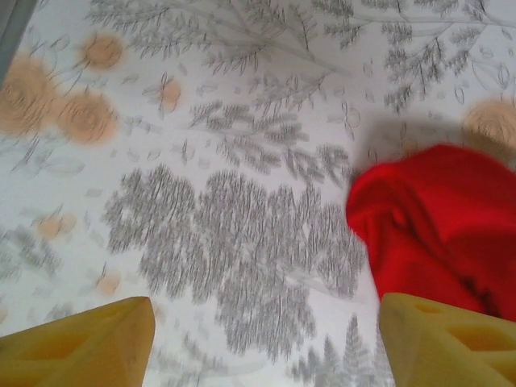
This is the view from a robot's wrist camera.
Input: Horizontal alignment with the red cloth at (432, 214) requires moving which way, left or right?
Output: right
Input: Along the approach axis, how far is the red cloth ahead of the jaws?
Output: 0.067 meters
